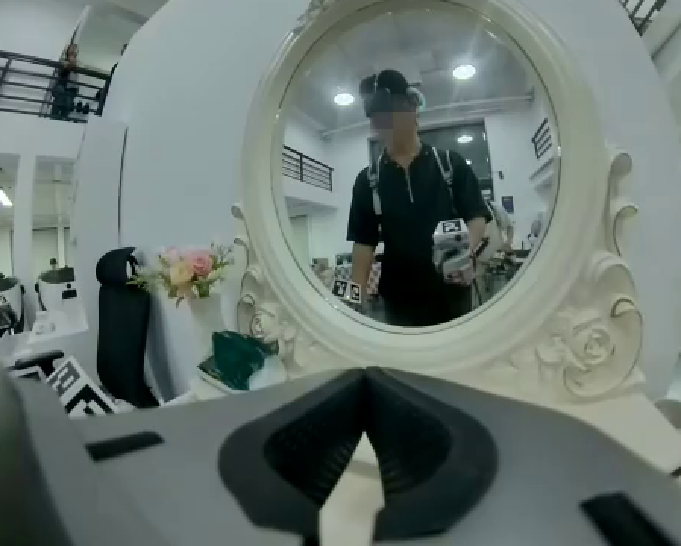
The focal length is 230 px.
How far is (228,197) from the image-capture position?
0.449 m

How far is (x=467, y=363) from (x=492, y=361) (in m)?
0.031

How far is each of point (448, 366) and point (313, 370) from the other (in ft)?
0.749

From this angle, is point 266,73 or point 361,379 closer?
point 361,379

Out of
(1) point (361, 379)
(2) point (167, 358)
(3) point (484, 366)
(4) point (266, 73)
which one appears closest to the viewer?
(1) point (361, 379)

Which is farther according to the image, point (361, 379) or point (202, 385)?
point (202, 385)

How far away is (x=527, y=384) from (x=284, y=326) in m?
0.389

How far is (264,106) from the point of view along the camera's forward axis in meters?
0.361

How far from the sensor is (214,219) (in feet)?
1.583

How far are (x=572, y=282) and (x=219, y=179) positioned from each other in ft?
2.103

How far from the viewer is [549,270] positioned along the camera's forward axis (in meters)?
0.203

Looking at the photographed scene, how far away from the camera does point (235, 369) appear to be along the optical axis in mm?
358

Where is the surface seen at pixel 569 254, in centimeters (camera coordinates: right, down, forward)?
(25.8, -1.7, 18.7)

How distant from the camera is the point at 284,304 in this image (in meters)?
0.381

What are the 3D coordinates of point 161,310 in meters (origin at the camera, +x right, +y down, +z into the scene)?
(-0.674, 0.148, 0.753)

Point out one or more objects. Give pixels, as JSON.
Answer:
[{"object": "oval mirror", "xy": [416, 155]}]

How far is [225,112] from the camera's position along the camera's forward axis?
0.434 meters

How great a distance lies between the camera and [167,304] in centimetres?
70.8
